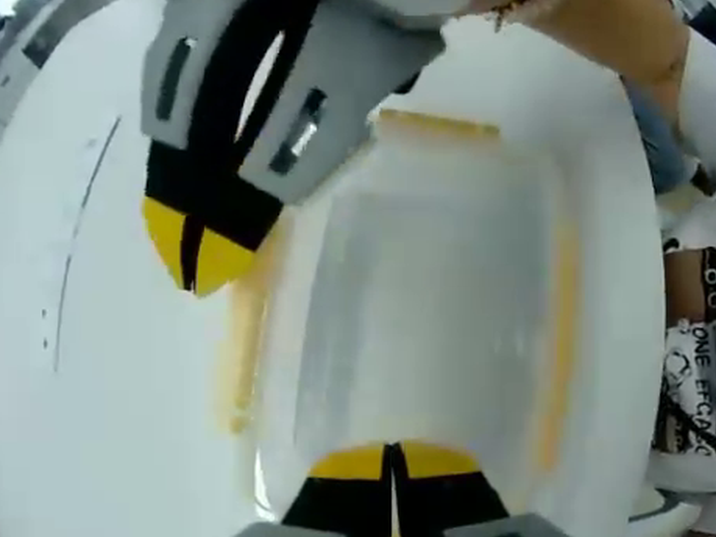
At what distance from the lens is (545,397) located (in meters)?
0.188

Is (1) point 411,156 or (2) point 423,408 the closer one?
(2) point 423,408

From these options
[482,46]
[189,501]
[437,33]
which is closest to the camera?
[437,33]

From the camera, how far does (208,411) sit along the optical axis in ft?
0.681

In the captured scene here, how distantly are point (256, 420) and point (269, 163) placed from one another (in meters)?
0.182

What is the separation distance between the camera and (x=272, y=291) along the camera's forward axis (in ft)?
0.728

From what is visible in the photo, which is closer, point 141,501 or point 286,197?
point 286,197

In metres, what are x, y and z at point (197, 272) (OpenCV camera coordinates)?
(-0.064, 0.001, 0.120)

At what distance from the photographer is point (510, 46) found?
0.260 meters

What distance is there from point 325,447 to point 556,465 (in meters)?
0.168

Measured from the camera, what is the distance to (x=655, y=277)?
19.5cm

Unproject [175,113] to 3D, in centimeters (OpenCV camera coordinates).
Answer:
(-5.4, -4.6, 7.8)

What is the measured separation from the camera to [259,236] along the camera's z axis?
0.108 meters

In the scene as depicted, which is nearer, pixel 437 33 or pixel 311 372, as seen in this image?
pixel 437 33

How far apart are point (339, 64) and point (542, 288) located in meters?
0.201

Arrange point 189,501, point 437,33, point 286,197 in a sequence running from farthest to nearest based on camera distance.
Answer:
point 189,501
point 286,197
point 437,33

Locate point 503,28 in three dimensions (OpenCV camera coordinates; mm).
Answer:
(152, -271, 267)

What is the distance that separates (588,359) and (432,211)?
15.9cm

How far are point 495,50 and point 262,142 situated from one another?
301 mm

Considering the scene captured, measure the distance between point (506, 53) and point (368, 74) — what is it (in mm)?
292

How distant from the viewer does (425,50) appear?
0.064 metres

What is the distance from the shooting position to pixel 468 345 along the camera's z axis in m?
0.202

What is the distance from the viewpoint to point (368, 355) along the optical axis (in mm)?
206
